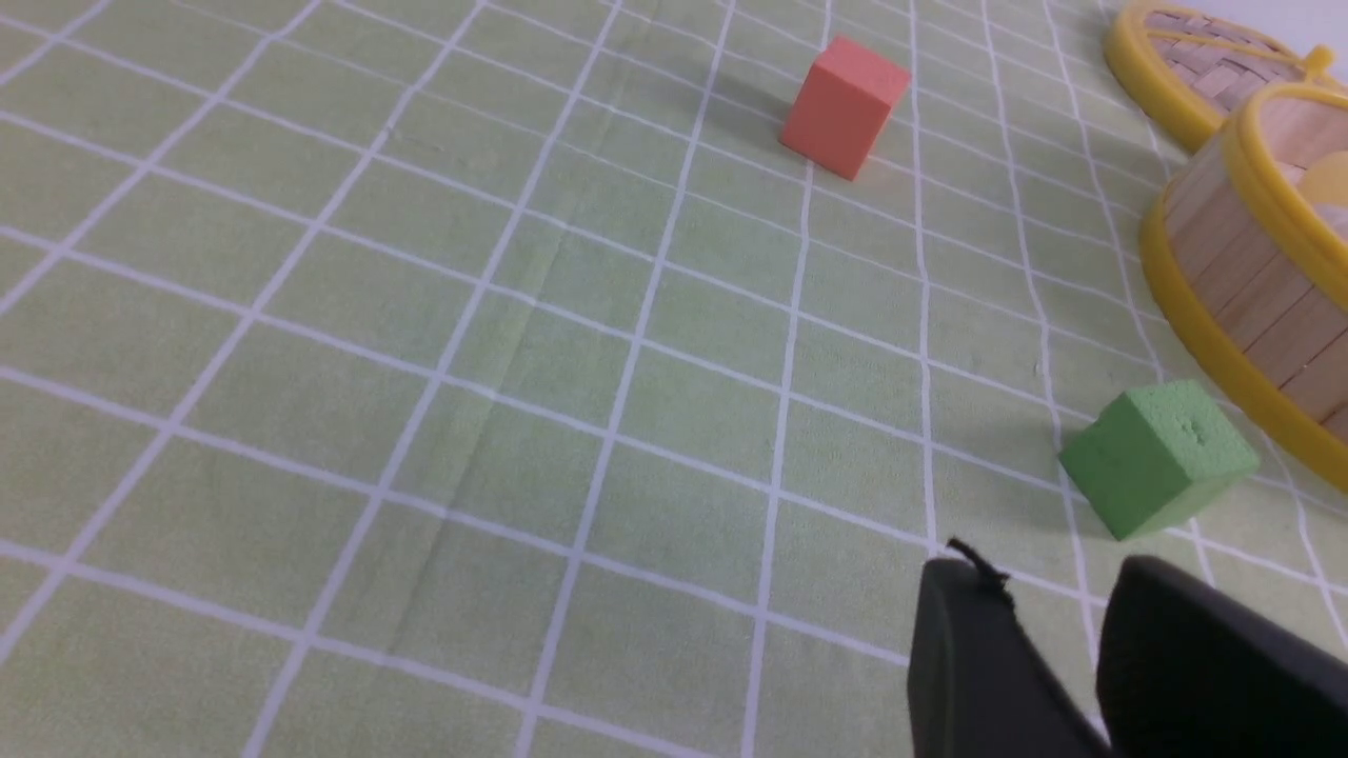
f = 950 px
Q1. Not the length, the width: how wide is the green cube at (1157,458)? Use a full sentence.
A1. In reality, the green cube at (1157,458) is 4.8 centimeters wide.

